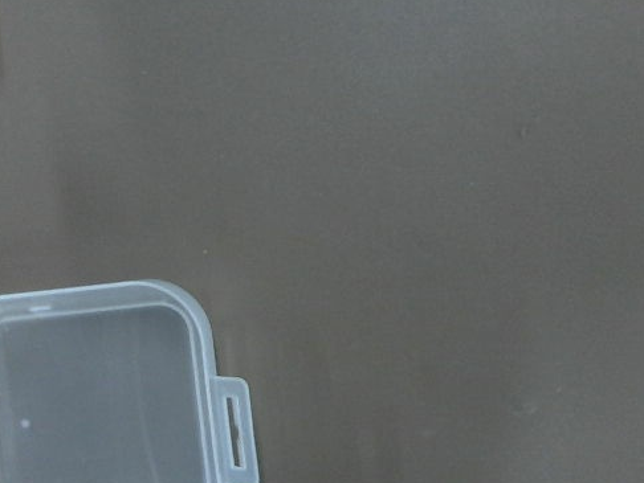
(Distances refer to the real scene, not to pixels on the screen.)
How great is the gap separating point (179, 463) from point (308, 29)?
16.7 cm

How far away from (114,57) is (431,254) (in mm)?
138

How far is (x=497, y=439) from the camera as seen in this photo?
0.716 ft

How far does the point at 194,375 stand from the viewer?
0.23 meters

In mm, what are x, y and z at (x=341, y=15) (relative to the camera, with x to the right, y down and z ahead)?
(7, -81, 216)

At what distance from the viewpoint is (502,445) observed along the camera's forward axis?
0.715 ft

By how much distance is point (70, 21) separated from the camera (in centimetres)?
22.7

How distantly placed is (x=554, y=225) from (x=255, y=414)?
12.6 cm

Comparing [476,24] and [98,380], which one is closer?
[476,24]

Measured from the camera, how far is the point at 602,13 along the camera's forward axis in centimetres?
20.6

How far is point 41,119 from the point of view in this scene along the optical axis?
0.23 metres

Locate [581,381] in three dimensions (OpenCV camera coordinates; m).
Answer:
(0.089, 0.048, 0.214)

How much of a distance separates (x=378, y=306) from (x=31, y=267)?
0.437 feet

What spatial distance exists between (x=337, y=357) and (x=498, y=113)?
10.3 centimetres

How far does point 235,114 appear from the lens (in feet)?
0.73

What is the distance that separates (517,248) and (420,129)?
53 millimetres

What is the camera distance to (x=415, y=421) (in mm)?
221

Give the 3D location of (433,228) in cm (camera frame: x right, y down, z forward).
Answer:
(3.9, -0.5, 21.6)

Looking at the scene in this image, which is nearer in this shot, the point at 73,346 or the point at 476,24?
the point at 476,24

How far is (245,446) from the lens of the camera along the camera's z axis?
0.20 metres
